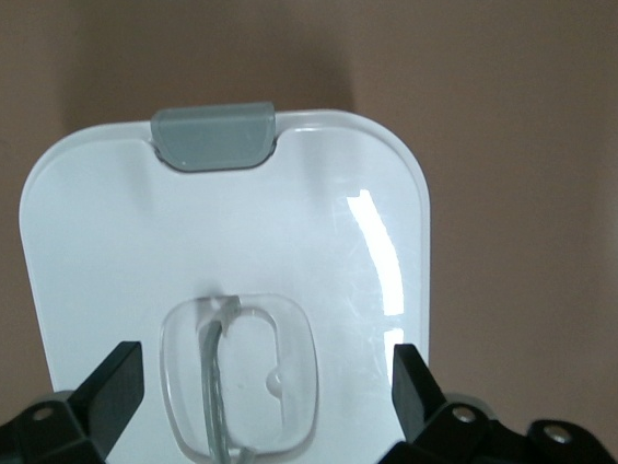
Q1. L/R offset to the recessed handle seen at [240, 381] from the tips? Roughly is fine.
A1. 1 in to the left

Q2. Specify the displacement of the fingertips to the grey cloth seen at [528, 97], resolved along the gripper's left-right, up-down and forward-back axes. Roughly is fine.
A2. grey cloth not found

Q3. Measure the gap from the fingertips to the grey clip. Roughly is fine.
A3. 5 in

